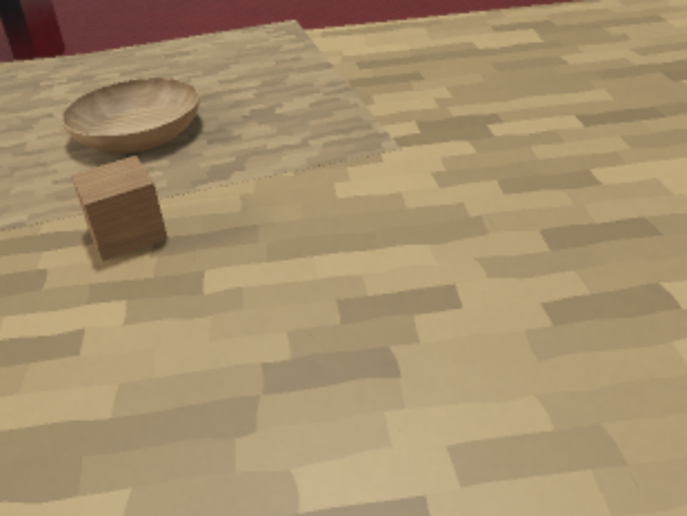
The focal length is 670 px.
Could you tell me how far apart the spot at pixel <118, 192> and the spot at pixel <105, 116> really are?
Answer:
0.196 metres
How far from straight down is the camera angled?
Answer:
52 deg
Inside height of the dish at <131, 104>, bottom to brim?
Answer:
0.021 metres
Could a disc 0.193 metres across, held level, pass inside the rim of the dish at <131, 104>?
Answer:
no
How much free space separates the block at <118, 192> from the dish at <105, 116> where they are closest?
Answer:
0.067 metres
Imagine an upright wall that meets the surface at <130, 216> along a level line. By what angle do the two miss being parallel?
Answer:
0 deg
